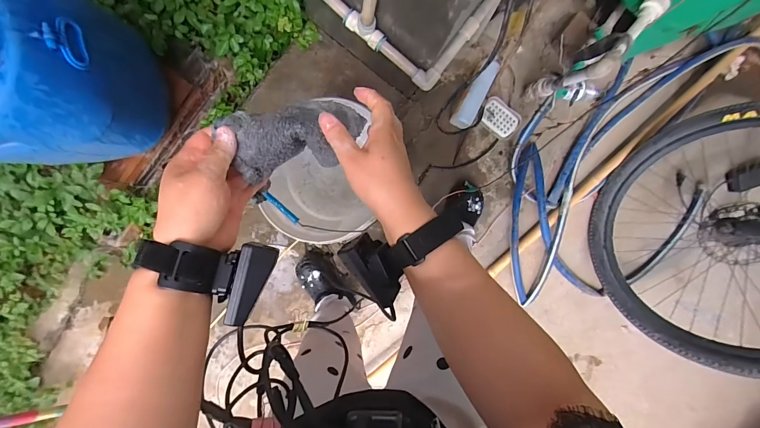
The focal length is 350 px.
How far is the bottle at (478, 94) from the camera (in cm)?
104.2
